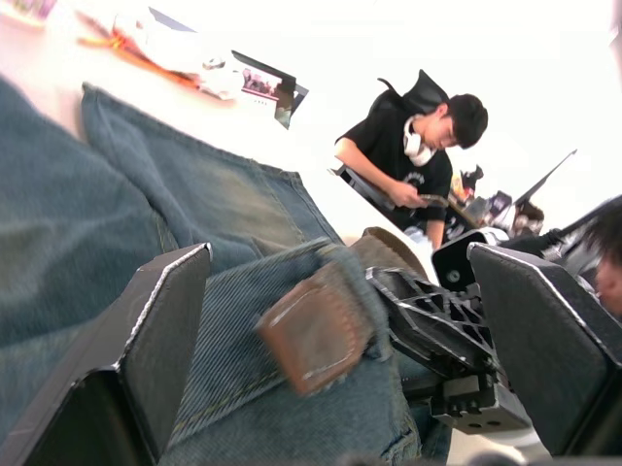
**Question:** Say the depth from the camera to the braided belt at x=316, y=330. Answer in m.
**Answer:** I'd say 0.149 metres.

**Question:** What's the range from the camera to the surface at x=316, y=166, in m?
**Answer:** It's about 0.687 metres away.

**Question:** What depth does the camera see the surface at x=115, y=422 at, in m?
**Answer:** The depth is 0.058 metres.

